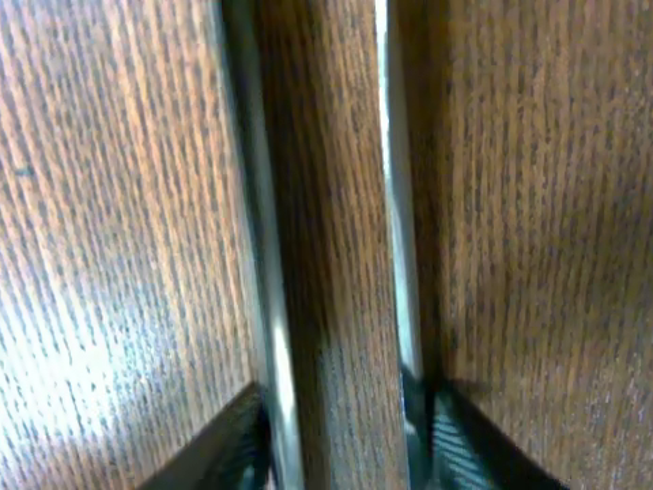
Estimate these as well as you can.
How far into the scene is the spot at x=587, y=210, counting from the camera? Estimated at 7.8cm.
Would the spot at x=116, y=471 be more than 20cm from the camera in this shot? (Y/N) N.
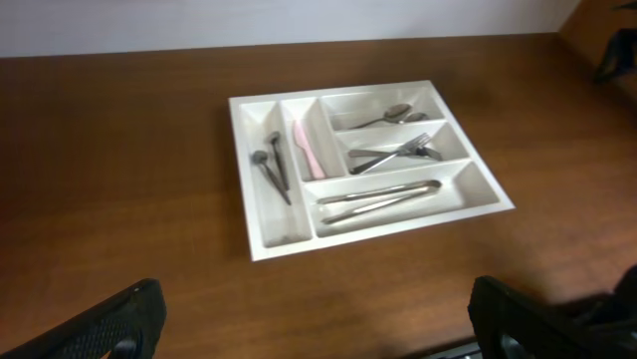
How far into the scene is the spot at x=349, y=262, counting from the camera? Estimated at 50.6cm.
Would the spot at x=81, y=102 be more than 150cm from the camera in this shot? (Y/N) N.
